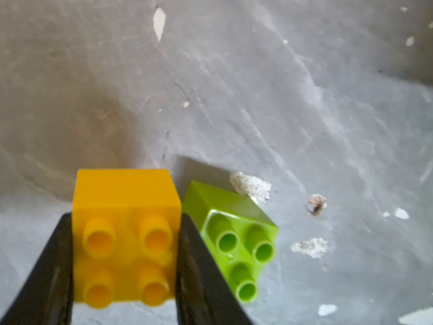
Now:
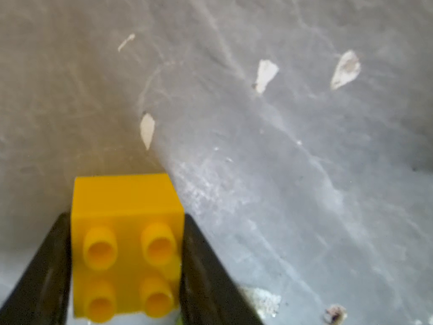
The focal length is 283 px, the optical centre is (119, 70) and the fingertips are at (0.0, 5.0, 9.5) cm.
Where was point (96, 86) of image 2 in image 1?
out of view
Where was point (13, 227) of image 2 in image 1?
[42, 109]
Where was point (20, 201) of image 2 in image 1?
[50, 82]
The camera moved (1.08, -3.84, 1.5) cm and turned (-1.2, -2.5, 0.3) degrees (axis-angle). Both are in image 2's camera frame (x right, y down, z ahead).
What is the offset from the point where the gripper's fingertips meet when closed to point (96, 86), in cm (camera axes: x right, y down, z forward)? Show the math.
Same point in image 1: out of view, so can't triangulate
Depth ≈ 9.0 cm
Right of the camera = (x - centre x) × depth / focal length = (96 - 119) × 9.0 / 283 = -0.7 cm
Down from the camera = (y - centre y) × depth / focal length = (86 - 70) × 9.0 / 283 = 0.5 cm
From the fingertips = (right, down, depth) - fingertips = (-0.7, 0.5, 9.0) - (0.0, 5.0, 9.5) = (-0.7, -4.5, -0.5) cm
Would closing now pinch that exact spot? no
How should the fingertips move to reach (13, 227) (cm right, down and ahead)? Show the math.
Same point in image 1: (42, 109)
Lens distortion: small
With the camera's turn undone = (42, 109) rotated by (1.2, 2.5, -0.3) degrees = (55, 103)
Parallax in y = 103 - 227 = -124 px
Pixels from centre = 103 - 70 = 33 px
Depth = (focal length × move down - pixels from centre × move ahead) / parallax = (283 × (-3.84) - 33 × 1.5) / (-124) = (-1086.72 - 49.5) / (-124) = -1136.22 / (-124) = 9.2 cm
Right of the camera ≈ -3.5 cm
Down from the camera ≈ 4.8 cm
From the fingertips = (right, down, depth) - fingertips = (-3.5, 4.8, 9.2) - (0.0, 5.0, 9.5) = (-3.5, -0.2, -0.3) cm
Would closing now pinch that exact spot? maybe
